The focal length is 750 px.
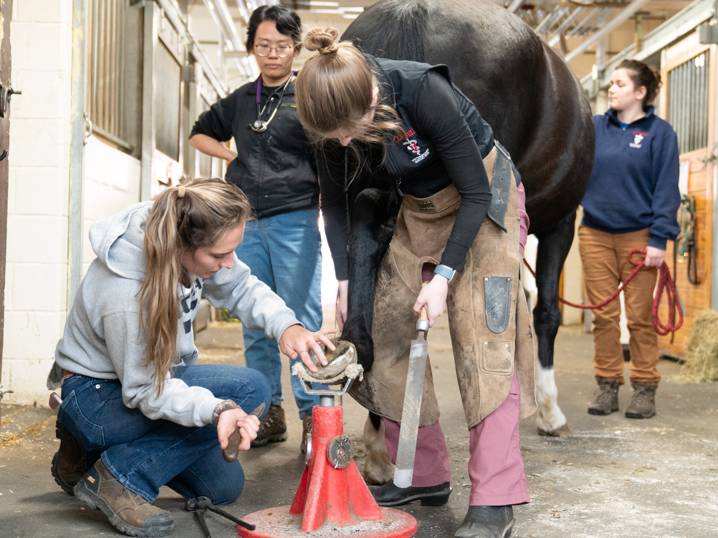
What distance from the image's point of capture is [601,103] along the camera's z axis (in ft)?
23.2

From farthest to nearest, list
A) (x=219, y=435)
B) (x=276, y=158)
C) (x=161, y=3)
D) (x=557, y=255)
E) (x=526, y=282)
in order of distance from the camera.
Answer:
(x=526, y=282)
(x=161, y=3)
(x=557, y=255)
(x=276, y=158)
(x=219, y=435)

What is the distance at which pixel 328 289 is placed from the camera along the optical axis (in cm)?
1191

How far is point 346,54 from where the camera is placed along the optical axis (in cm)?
155

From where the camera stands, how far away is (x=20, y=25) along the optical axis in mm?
2901

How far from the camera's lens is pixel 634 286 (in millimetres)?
3408

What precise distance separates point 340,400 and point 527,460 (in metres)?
1.00

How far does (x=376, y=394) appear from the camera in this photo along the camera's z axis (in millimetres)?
1952

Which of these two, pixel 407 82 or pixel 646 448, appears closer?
pixel 407 82

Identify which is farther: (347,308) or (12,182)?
(12,182)

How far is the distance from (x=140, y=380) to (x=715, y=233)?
4.30 metres

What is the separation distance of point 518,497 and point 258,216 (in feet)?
4.41

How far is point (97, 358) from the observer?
1711 millimetres

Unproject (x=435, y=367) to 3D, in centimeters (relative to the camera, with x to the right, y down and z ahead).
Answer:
(48, 61, 471)

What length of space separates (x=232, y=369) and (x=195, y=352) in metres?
0.15

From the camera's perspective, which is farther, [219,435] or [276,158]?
[276,158]

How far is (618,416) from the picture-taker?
10.8 ft

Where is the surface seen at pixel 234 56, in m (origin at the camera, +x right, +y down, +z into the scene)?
(-1.23, -2.10, 7.41)

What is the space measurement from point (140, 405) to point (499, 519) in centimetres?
81

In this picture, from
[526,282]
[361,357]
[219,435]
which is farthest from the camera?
[526,282]

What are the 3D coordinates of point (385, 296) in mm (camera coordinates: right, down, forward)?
(68, 70, 1949)

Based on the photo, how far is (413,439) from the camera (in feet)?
5.34

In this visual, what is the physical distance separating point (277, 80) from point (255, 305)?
1.10 meters
